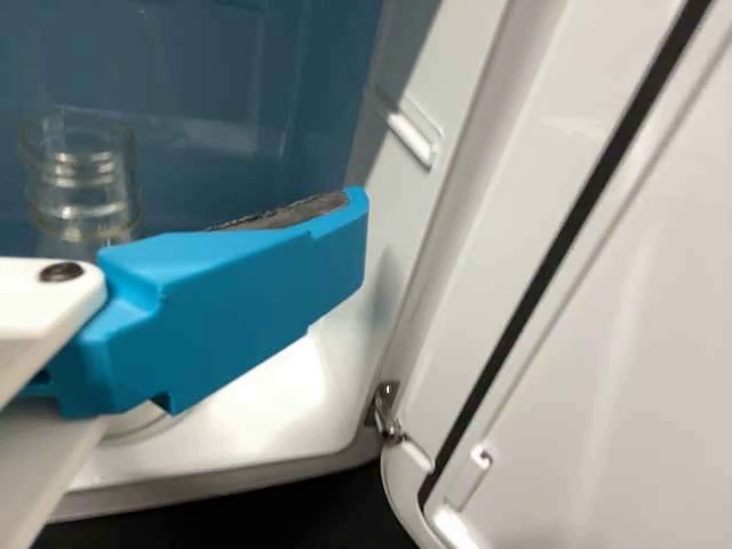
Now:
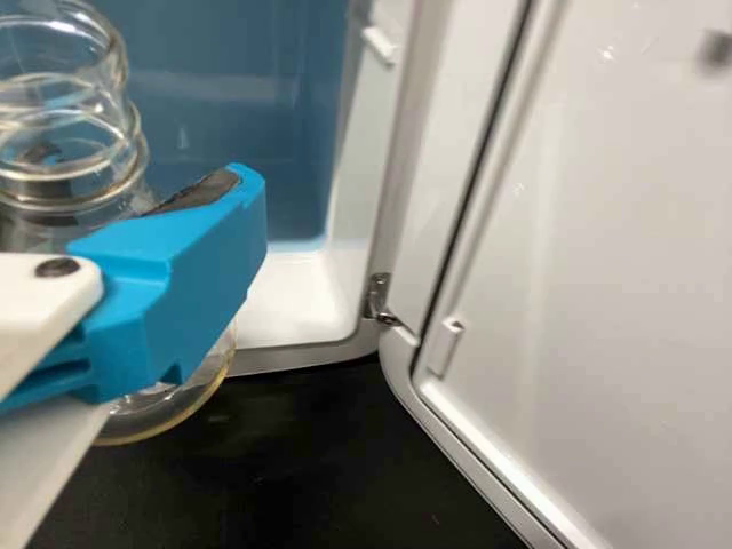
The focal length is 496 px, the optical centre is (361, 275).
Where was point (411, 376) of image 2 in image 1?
[422, 504]
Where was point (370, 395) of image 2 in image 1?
[366, 512]
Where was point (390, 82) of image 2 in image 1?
[427, 188]
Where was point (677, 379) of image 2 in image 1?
out of view
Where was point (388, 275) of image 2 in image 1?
[401, 383]
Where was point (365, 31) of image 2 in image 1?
[393, 118]
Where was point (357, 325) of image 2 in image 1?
[356, 435]
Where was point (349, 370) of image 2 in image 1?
[341, 479]
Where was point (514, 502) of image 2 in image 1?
out of view
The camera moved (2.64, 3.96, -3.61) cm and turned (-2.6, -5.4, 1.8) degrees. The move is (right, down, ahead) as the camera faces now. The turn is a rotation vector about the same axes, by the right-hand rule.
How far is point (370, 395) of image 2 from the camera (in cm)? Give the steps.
In image 1: (366, 512)
Lens distortion: small
Without the rotation = (366, 512) rotated by (2.6, 5.4, -1.8) degrees = (419, 485)
Parallax in y = 485 - 395 = 90 px
Pixels from centre = 485 - 275 = 210 px
Depth = (focal length * move down - pixels from centre * move ahead) / parallax = (496 * 3.96 - 210 * (-3.61)) / 90 = (1964.16 - (-758.1)) / 90 = 2722.26 / 90 = 30.2 cm
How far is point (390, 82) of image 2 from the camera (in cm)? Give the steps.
In image 1: (427, 188)
Lens distortion: small
Without the rotation = (427, 188) rotated by (2.6, 5.4, -1.8) degrees = (473, 160)
Parallax in x = 473 - 390 = 83 px
Pixels from centre = 473 - 361 = 112 px
Depth = (focal length * move right - pixels from centre * move ahead) / parallax = (496 * 2.64 - 112 * (-3.61)) / 83 = (1309.44 - (-404.32)) / 83 = 1713.76 / 83 = 20.6 cm
